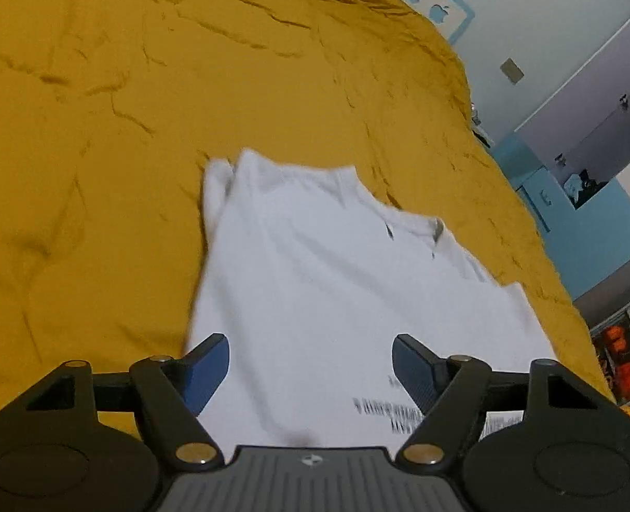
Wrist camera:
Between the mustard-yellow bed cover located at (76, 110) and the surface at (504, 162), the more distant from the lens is the surface at (504, 162).
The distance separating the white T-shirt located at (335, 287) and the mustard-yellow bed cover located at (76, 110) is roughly 0.267 m.
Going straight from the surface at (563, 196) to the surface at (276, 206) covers 2.095 m.
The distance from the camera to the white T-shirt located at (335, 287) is 0.328 m.
